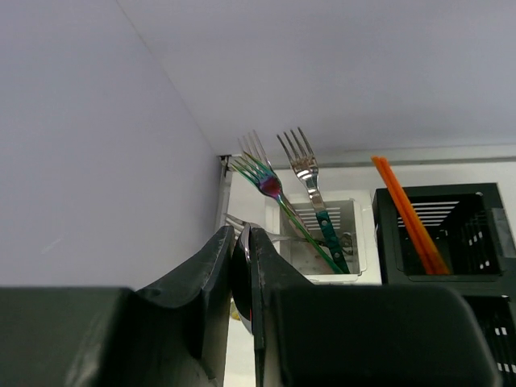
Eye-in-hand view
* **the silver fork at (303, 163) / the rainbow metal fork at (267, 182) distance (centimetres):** 4.0
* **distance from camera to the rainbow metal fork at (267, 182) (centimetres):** 29.4
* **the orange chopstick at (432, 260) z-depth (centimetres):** 32.0
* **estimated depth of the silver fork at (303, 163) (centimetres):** 29.9
